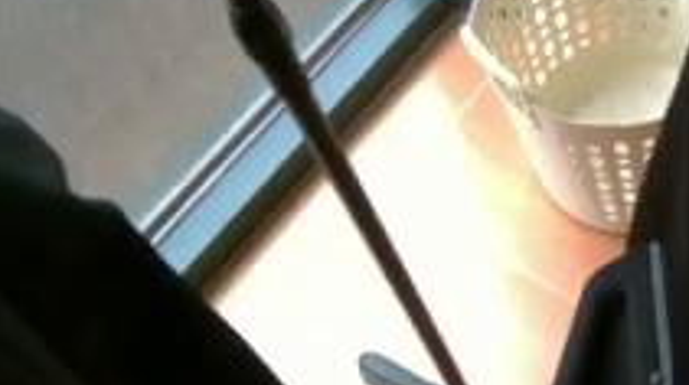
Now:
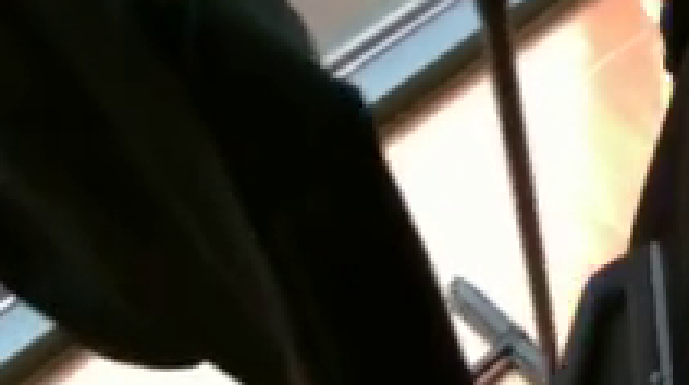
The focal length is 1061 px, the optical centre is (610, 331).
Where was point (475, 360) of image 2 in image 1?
out of view
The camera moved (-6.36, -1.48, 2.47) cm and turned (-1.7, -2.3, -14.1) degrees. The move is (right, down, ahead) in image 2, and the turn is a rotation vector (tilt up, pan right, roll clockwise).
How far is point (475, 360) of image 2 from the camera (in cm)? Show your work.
Same point in image 1: out of view, so can't triangulate
Estimated depth ≈ 142.9 cm
